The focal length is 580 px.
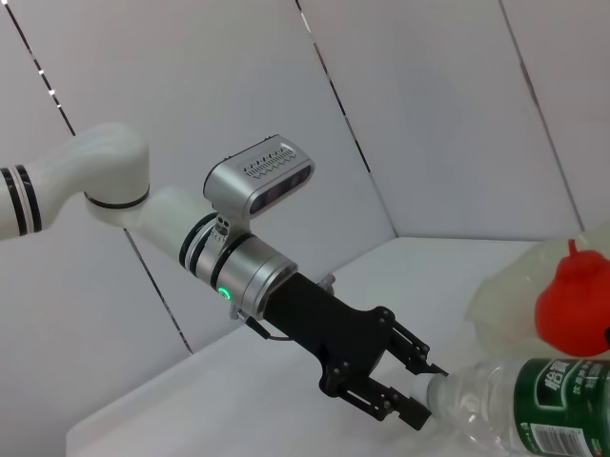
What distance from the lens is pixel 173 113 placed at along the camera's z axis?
87.1cm

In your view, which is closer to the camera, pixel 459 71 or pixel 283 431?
pixel 283 431

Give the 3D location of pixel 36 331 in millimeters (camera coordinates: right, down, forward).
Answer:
(-390, 145, 827)

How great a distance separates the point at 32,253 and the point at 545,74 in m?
0.695

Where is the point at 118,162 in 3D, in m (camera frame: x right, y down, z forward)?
(-0.150, -0.053, 0.453)

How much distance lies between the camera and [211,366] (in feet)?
2.652

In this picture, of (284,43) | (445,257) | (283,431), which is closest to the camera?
(283,431)

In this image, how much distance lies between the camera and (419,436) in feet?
1.472

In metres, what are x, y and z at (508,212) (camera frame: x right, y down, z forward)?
(0.249, -0.022, 0.734)

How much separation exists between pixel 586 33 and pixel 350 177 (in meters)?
0.501

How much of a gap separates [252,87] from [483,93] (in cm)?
38.3

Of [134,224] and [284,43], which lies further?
[284,43]

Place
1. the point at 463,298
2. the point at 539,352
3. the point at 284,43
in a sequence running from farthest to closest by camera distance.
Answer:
the point at 284,43
the point at 463,298
the point at 539,352

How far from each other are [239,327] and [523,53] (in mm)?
582

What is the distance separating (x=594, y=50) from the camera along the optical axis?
1.735 ft

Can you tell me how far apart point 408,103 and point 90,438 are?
0.614 m

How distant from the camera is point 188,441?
616 mm

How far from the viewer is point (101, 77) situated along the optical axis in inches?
32.71

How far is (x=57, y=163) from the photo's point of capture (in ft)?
1.468

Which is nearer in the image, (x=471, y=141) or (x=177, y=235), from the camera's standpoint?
(x=177, y=235)

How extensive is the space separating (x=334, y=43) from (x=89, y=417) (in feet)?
2.178

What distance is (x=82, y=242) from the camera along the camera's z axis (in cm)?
84.1

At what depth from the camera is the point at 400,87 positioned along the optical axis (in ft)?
2.637
